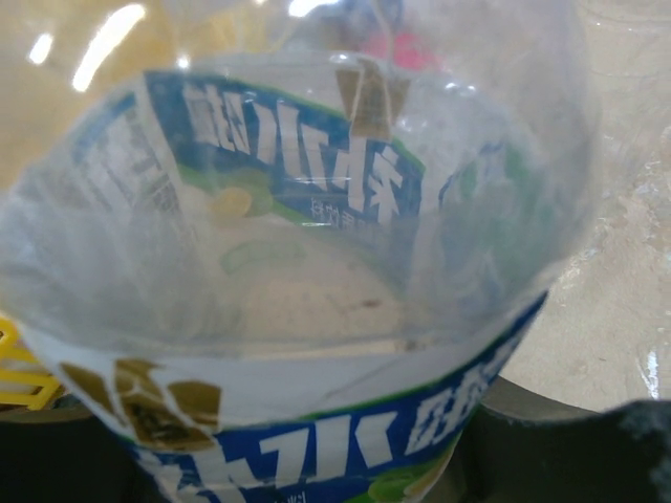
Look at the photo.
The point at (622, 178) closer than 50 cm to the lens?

Yes.

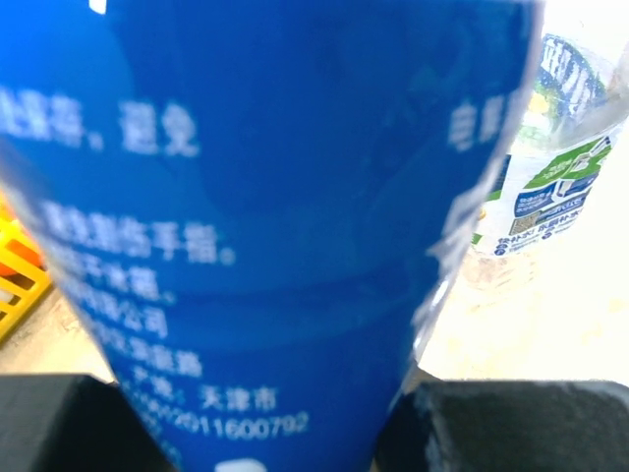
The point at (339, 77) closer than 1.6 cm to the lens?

No.

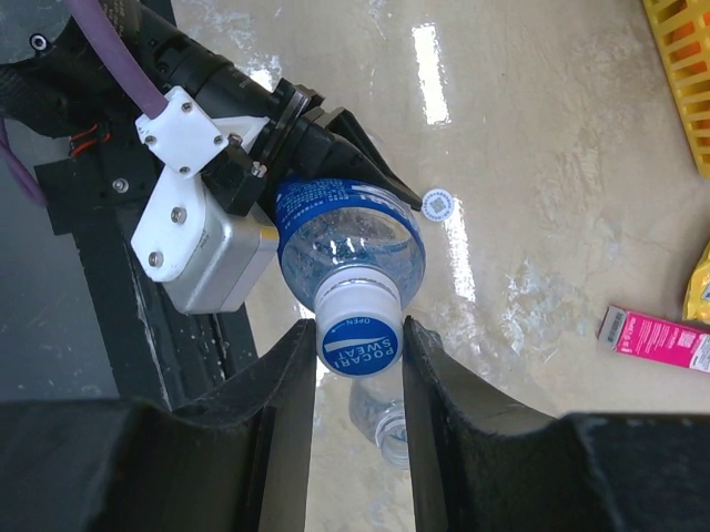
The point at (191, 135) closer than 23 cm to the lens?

Yes.

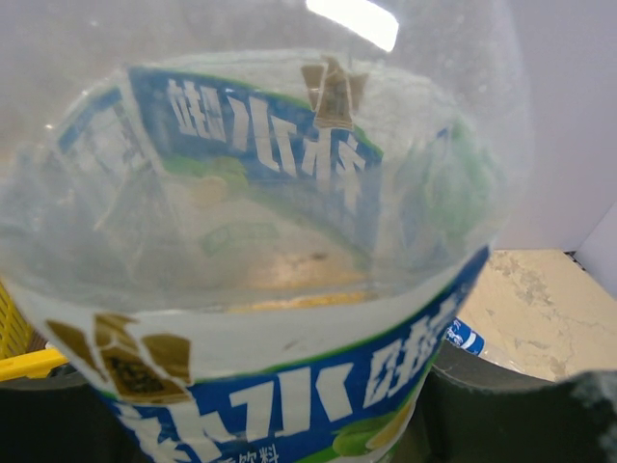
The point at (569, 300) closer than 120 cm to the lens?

Yes.

